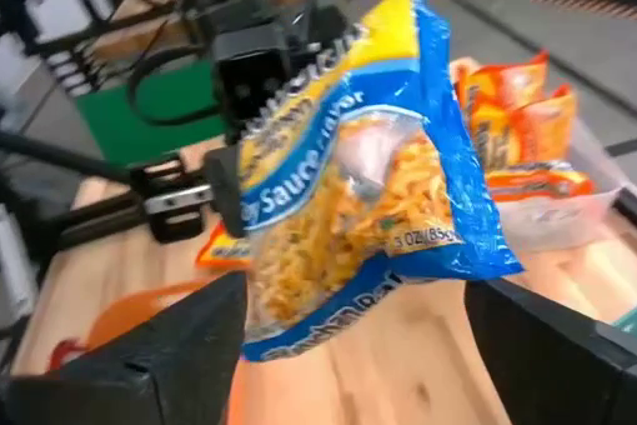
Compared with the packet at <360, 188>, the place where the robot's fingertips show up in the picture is lower.
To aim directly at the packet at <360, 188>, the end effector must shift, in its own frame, up.
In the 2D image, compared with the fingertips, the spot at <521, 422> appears lower.
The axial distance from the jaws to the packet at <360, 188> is 0.025 m.
